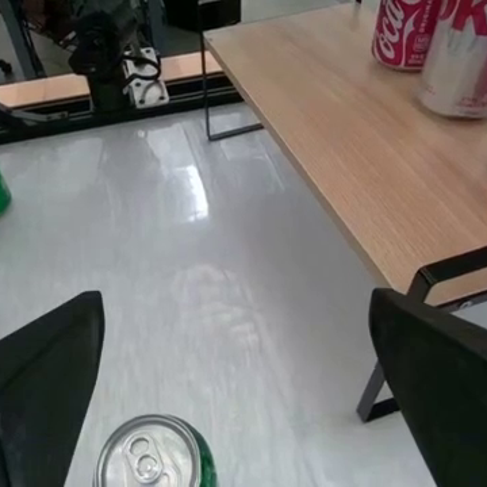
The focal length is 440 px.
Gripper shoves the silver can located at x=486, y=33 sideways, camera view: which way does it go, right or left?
right

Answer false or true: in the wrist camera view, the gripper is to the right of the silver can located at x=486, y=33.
false

